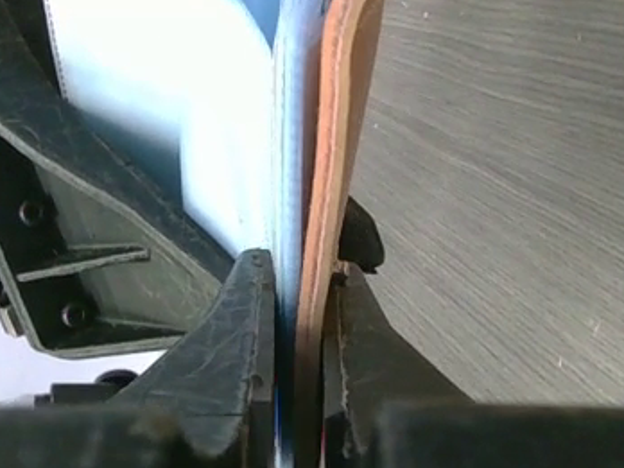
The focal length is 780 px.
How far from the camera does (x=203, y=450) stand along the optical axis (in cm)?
4.3

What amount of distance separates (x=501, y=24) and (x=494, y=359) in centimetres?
15.2

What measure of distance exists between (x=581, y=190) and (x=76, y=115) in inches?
7.66

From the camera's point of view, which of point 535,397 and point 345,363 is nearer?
point 345,363

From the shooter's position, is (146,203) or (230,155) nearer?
(230,155)

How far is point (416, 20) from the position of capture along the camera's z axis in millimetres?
424

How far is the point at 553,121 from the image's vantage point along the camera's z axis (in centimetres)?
31.2

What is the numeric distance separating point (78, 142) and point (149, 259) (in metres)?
0.032

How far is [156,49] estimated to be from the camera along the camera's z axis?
0.153 meters

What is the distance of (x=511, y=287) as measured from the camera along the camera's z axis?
32.6 centimetres

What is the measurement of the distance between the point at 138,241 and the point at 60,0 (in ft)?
0.190

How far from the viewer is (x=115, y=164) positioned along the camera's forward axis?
181mm

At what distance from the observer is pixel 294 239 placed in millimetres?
114

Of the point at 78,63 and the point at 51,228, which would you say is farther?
the point at 51,228

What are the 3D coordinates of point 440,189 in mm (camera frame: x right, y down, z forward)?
(64, -23, 386)

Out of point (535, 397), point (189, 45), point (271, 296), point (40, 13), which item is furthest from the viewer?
point (535, 397)

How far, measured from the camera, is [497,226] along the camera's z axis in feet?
1.117

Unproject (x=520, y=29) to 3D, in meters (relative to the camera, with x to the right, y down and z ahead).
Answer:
(0.093, -0.091, 0.338)

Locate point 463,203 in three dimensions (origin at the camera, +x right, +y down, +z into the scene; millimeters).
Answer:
(71, -15, 365)

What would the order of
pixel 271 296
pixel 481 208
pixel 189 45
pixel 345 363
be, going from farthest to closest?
pixel 481 208, pixel 189 45, pixel 271 296, pixel 345 363

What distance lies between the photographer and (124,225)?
7.40 inches

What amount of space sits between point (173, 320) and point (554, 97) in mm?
198

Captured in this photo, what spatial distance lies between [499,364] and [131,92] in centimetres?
21.8
